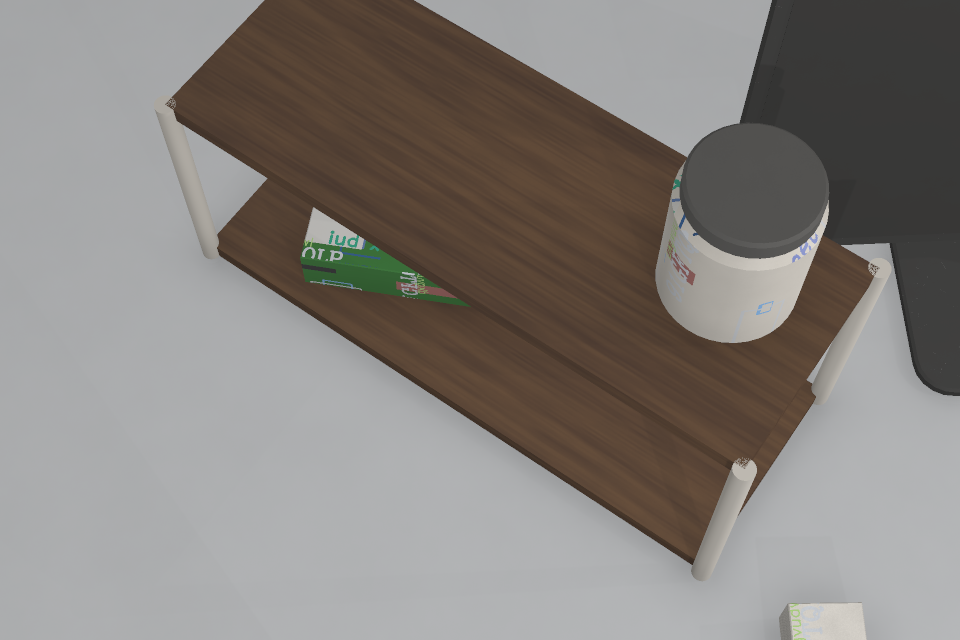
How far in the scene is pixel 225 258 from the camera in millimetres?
1137

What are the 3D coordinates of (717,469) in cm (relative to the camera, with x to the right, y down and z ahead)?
(16.2, 10.2, 105.2)

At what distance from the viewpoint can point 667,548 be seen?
3.409 ft

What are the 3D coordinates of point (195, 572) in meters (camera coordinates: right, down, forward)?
(-0.190, 0.169, 1.033)

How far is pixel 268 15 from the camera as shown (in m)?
1.00

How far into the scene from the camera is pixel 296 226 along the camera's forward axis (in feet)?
3.73

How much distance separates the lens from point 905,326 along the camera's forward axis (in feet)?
3.65

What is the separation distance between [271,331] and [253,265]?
5.1cm

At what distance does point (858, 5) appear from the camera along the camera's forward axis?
0.81m

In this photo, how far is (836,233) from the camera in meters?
1.03

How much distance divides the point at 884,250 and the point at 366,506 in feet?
1.40

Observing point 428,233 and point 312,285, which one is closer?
point 428,233

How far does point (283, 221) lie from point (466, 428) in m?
0.21

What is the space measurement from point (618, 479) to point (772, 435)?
11.2 centimetres

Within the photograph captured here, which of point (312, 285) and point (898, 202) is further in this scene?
point (312, 285)

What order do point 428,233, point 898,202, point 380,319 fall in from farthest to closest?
point 380,319, point 898,202, point 428,233

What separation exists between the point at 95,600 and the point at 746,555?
43.5 cm

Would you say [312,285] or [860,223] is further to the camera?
[312,285]

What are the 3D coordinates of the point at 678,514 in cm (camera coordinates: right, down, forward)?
(13.3, 13.1, 103.7)

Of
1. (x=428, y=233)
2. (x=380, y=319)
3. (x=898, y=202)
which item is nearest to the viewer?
(x=428, y=233)

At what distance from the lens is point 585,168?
0.95m

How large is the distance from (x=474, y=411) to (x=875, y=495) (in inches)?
11.04

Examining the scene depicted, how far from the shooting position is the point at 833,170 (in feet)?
3.15
